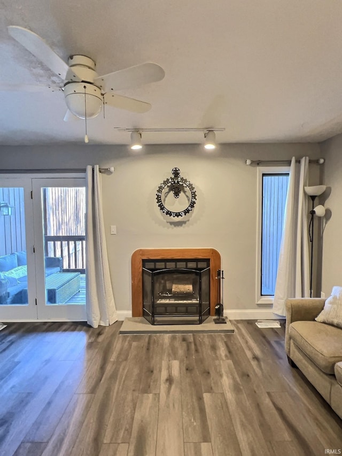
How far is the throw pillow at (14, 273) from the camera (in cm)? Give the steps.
Edge pixels: (3, 275), (27, 267)
Real size ≈ 35.4 cm
Size in pixels = √((27 − 3)² + (275 − 267)²) = 25 px
Focal length ≈ 240 px
Depth = focal length × real size ÷ size in pixels = 240 × 35.4 ÷ 25 = 339.8 cm
